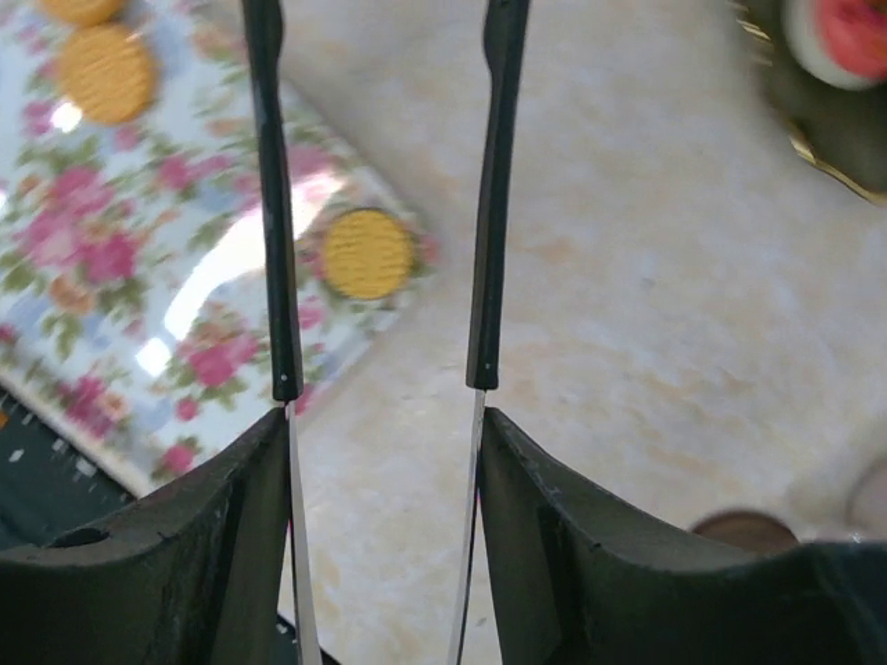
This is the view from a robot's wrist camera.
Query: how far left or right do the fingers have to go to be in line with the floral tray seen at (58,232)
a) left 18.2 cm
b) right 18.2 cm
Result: a
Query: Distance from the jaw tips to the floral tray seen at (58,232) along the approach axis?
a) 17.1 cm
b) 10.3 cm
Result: a
